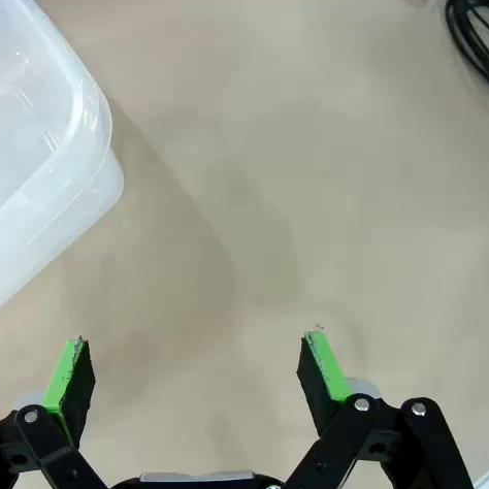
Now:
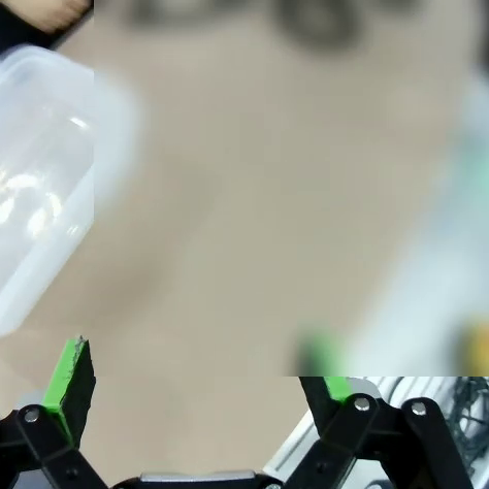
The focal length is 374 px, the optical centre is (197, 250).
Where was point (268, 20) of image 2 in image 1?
[431, 12]
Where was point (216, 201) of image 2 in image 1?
[233, 328]
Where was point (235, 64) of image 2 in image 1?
[359, 67]
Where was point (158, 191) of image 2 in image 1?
[139, 272]
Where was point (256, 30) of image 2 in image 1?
[408, 21]
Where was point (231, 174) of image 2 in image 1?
[280, 286]
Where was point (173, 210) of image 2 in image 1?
[154, 318]
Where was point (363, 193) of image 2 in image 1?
[476, 382]
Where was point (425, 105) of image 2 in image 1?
out of view
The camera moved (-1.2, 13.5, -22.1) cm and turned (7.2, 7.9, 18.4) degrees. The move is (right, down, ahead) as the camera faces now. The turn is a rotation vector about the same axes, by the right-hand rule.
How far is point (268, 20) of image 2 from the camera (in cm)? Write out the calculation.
Match in image 1: (431, 12)
Lens distortion: too large to triangulate
Estimated depth ~ 51.3 cm
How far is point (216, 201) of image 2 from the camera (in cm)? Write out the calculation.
Match in image 1: (233, 328)
Lens distortion: small
With the camera's turn undone = (233, 328) rotated by (-7.2, -7.9, -18.4) degrees = (213, 369)
Disparity in y = 369 - 201 = 168 px
Pixels from centre = 369 - 250 = 119 px
Depth = (focal length * move down - pixels from centre * move ahead) / disparity = (374 * 13.5 - 119 * (-22.1)) / 168 = (5049 - (-2629.9)) / 168 = 7678.9 / 168 = 45.7 cm
